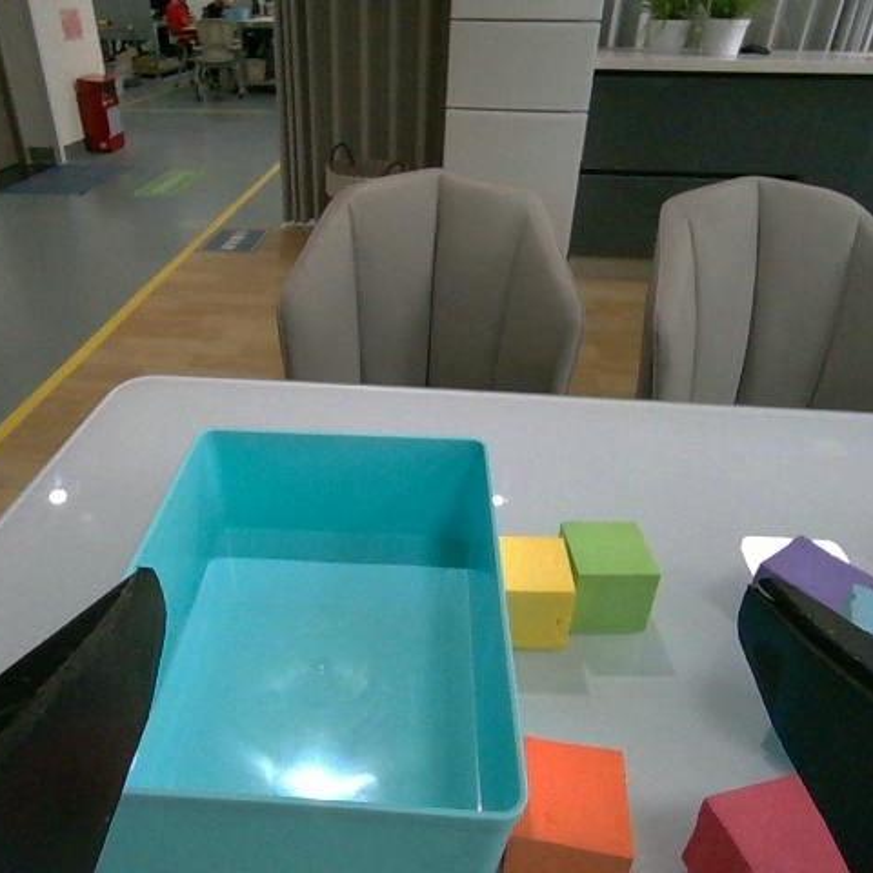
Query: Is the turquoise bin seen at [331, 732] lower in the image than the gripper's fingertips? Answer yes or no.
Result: yes
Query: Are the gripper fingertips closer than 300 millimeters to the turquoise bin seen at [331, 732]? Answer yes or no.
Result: no
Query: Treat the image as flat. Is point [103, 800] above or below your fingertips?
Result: below
